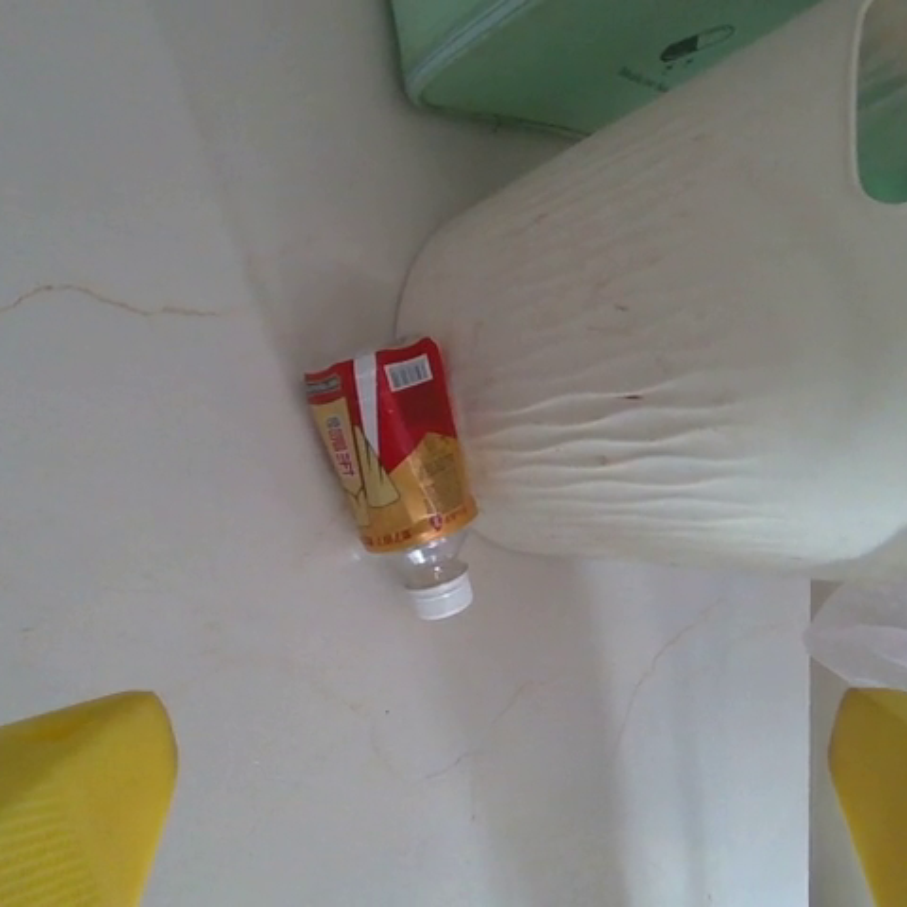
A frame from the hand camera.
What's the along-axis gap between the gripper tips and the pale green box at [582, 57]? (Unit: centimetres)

~36.9 centimetres.

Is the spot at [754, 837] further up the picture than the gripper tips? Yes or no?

No.

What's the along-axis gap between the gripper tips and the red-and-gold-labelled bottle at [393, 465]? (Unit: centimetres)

~22.3 centimetres.

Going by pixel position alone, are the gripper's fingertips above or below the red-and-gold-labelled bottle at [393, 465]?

Below.

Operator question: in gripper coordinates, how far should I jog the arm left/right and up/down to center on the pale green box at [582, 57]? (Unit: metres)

Right: 0.045 metres; up: 0.091 metres.

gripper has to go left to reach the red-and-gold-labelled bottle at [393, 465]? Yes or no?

Yes.

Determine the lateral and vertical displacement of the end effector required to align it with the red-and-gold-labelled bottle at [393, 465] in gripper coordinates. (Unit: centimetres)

Left: 4.5 centimetres; down: 7.5 centimetres.

